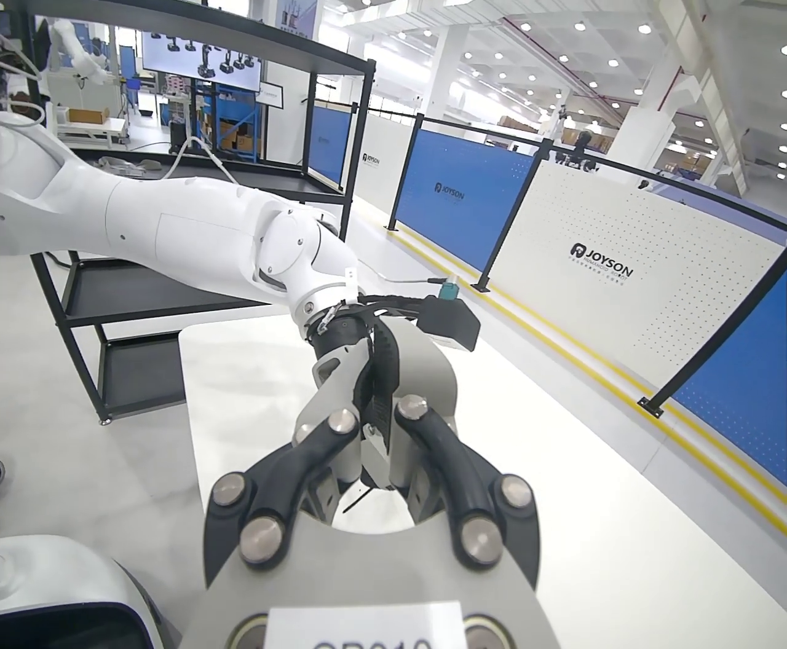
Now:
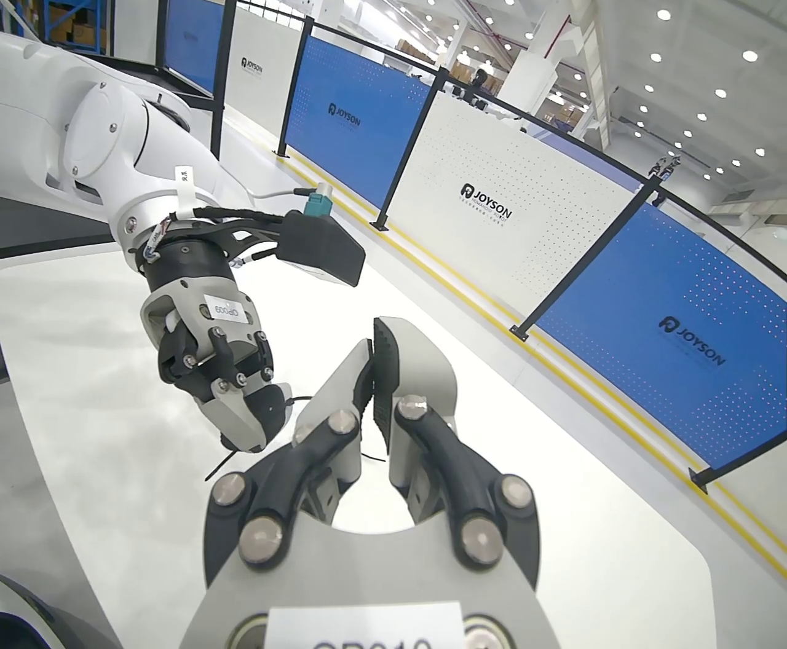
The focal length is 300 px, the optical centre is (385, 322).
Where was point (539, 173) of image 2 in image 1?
[663, 229]
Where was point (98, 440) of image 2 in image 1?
[245, 466]
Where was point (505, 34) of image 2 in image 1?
[611, 94]
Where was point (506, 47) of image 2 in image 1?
[614, 105]
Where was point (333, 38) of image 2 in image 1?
[439, 128]
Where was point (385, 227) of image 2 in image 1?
[486, 288]
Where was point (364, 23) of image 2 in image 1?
[468, 108]
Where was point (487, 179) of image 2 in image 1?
[601, 237]
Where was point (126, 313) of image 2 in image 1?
[274, 367]
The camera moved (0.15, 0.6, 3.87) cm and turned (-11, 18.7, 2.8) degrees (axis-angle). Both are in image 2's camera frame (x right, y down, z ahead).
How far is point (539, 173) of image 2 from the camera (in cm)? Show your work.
In image 1: (663, 229)
Lens distortion: too large to triangulate
Depth ~ 160.1 cm
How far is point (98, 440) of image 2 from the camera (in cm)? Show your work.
In image 1: (245, 466)
Lens distortion: too large to triangulate
Depth ~ 25.5 cm
